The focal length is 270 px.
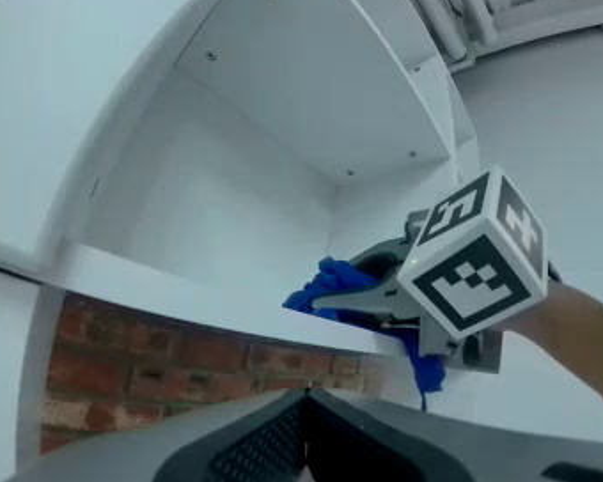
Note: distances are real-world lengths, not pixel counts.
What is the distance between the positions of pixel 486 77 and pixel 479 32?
278 millimetres

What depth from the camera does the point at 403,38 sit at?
49.8 centimetres

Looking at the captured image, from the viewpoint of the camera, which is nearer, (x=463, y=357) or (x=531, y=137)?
(x=463, y=357)

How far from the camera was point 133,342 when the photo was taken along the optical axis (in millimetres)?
317

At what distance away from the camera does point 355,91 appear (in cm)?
33.6

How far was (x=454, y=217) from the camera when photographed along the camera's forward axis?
150 millimetres

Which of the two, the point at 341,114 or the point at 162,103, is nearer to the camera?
the point at 162,103

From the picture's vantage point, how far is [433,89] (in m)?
0.490

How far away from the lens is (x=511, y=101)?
37.74 inches

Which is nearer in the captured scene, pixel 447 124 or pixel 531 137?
pixel 447 124

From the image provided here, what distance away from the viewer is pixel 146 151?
1.003 ft

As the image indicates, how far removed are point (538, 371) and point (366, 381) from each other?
52.3cm

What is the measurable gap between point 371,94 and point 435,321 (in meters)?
0.307

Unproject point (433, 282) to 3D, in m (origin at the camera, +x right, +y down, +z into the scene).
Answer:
(0.078, 0.024, 0.148)

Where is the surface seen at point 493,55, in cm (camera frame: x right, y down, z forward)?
(101.9, -101.3, 110.1)

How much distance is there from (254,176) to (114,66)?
1.180 feet

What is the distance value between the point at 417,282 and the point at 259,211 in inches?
12.27

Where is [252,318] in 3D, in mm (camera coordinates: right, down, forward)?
(-22, 34, 115)

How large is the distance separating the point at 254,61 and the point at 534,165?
41.85 inches

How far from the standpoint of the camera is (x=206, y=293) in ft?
0.331

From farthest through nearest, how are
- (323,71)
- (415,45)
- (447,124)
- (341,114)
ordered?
(415,45) → (447,124) → (341,114) → (323,71)

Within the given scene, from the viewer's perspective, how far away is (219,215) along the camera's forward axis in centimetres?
37.2

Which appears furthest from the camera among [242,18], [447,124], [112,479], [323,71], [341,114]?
[447,124]
